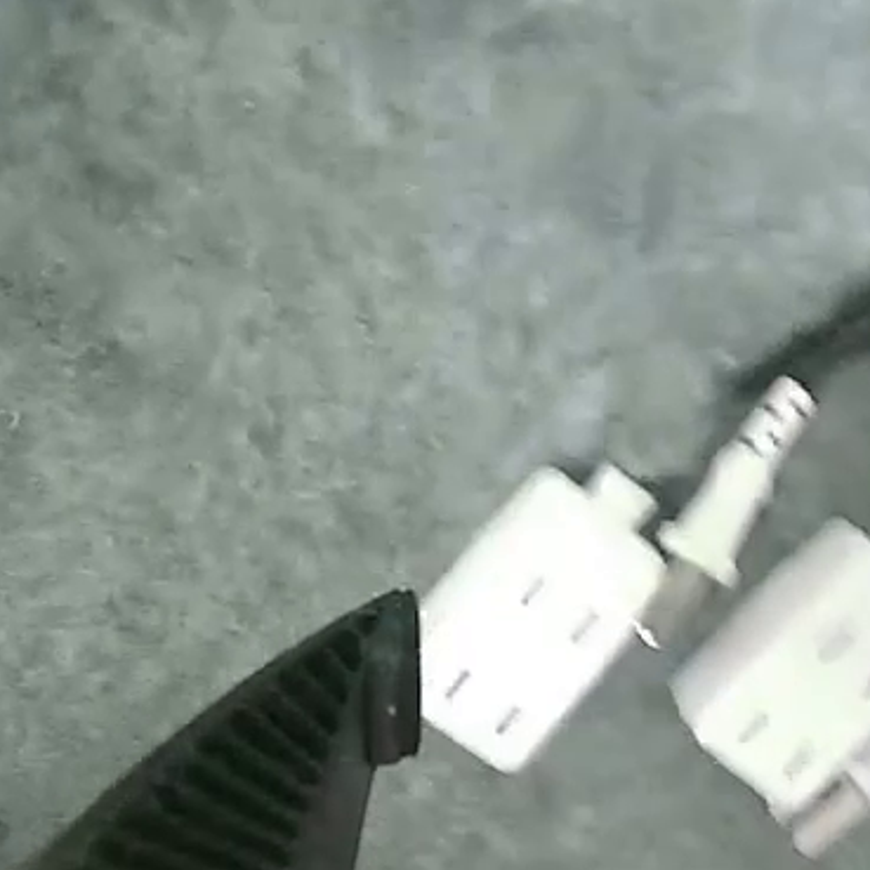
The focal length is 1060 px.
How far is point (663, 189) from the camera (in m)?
0.186
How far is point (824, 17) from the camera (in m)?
0.181
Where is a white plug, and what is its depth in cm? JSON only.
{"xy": [739, 486], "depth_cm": 19.6}
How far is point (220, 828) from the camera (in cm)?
9.2
